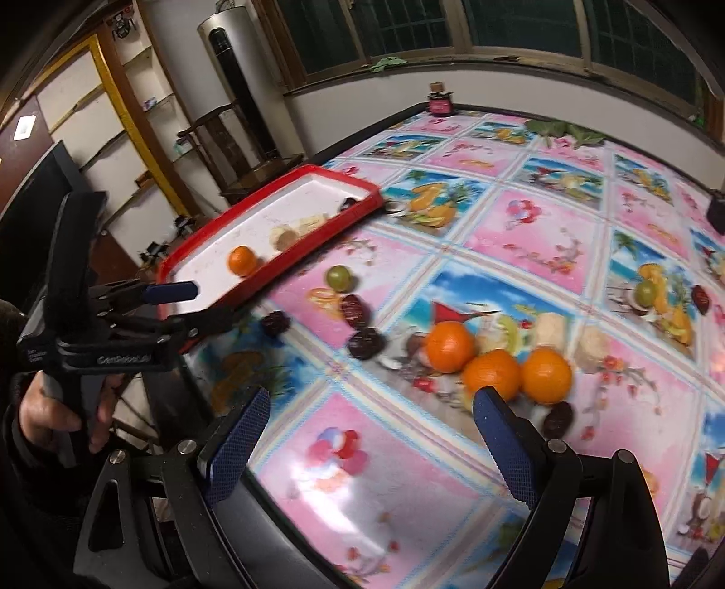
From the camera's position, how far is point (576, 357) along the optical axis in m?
0.157

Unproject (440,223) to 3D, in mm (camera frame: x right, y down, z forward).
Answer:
(75, -95, 283)

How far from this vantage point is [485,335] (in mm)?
194

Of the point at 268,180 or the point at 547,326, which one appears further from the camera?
the point at 268,180

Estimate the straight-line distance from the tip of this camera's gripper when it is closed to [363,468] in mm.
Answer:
69

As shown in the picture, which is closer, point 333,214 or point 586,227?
point 586,227

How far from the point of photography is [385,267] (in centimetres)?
26.2

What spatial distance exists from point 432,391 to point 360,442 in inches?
2.32

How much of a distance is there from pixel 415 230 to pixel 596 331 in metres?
0.204

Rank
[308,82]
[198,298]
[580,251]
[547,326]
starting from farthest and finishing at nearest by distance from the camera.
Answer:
[308,82] → [198,298] → [580,251] → [547,326]

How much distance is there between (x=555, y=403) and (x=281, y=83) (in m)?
2.294

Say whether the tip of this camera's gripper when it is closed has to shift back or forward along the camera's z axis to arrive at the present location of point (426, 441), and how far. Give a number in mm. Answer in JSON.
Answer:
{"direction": "forward", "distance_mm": 30}

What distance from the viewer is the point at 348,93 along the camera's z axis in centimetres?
137.6

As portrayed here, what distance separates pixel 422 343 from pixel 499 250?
12.2 centimetres

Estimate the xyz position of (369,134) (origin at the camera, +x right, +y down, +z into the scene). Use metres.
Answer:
(0.000, -0.404, 0.544)

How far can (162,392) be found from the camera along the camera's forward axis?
0.231 m

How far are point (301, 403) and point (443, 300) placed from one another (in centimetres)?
13.8

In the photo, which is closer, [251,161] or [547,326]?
[547,326]

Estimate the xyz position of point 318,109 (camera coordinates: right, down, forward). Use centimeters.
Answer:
(-37.0, -146.0, 160.3)

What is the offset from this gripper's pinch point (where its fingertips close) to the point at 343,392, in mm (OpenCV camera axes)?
(-20, 21, 66)

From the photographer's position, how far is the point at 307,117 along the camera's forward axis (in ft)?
5.629

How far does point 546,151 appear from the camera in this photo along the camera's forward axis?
1.139ft

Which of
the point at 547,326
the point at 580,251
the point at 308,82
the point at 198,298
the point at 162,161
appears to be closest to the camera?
the point at 547,326

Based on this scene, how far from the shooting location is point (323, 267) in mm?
286

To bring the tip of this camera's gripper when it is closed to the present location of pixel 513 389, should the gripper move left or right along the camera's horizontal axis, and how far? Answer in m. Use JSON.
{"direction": "right", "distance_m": 0.081}

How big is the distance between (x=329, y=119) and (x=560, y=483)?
2.152 metres

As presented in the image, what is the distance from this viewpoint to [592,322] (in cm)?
17.1
